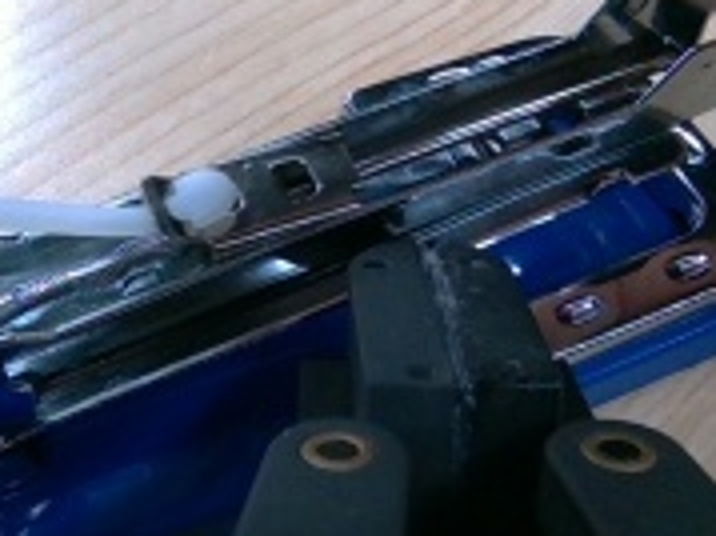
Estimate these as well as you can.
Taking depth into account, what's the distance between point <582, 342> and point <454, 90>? 37 mm
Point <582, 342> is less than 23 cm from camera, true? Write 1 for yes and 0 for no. 1
